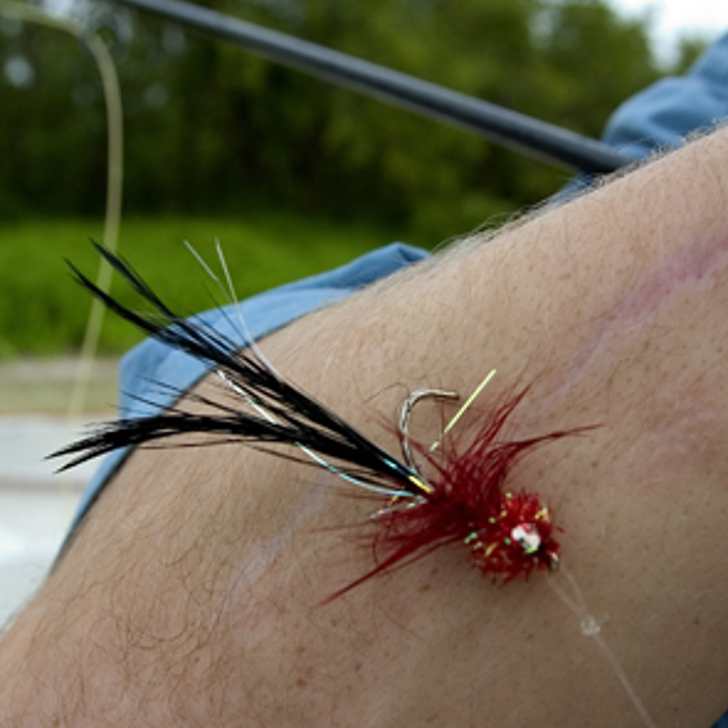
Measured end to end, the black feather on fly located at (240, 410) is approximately 8 centimeters.
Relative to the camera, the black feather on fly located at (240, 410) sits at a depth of 25 centimeters.
